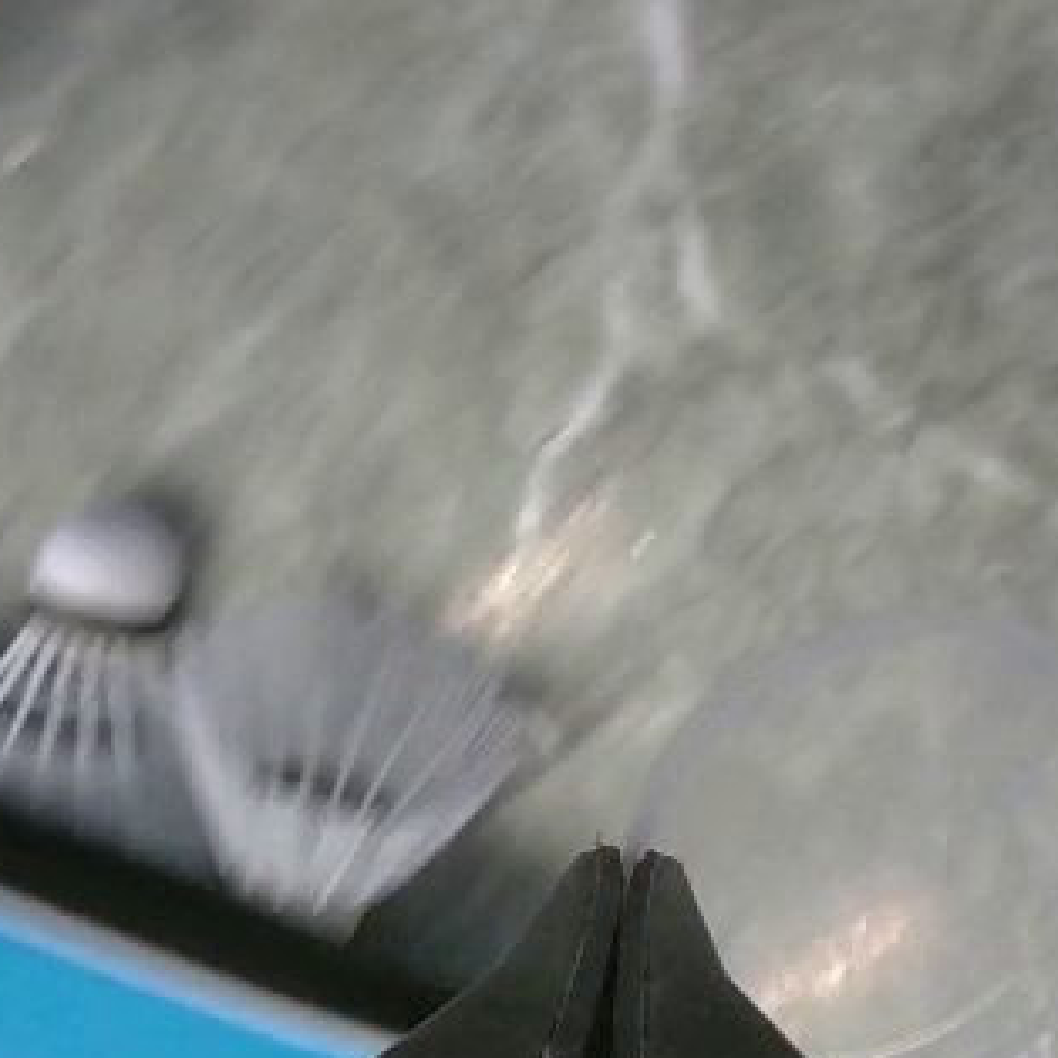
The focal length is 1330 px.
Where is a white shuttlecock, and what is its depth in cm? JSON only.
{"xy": [348, 736], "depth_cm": 27.4}
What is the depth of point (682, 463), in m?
0.245
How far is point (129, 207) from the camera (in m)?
0.254
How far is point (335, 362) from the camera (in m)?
0.254
